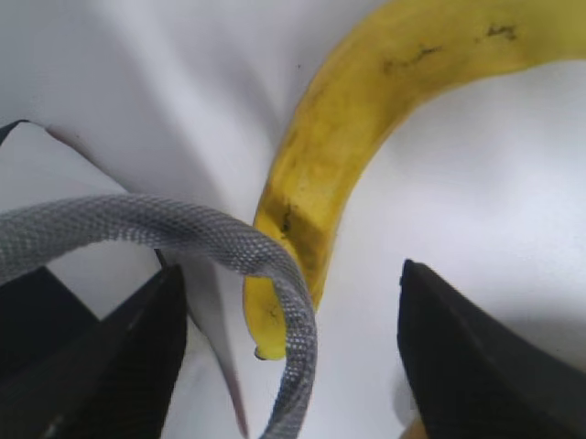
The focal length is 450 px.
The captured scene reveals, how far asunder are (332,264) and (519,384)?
147mm

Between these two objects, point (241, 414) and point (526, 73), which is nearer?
point (526, 73)

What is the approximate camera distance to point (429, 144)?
0.591 feet

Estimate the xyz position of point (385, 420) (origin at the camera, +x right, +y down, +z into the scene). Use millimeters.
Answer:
(46, 112, 234)

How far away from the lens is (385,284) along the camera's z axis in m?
0.208

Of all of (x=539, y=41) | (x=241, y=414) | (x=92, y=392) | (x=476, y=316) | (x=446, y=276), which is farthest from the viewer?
(x=241, y=414)

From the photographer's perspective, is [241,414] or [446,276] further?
[241,414]

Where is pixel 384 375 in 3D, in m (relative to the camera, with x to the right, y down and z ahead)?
(0.044, 0.086, 0.224)

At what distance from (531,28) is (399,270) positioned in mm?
112

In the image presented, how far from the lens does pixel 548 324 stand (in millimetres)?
186

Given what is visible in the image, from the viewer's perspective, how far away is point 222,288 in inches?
9.57

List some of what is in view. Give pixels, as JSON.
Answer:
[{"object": "grey handle", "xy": [184, 233]}]

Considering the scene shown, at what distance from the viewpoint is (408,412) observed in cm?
22.7

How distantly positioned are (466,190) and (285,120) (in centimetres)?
8.1

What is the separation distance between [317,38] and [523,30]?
8.1 centimetres

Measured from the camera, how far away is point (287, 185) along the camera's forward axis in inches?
6.41

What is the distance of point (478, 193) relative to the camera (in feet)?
0.588

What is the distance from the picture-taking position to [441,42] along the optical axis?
0.433 feet
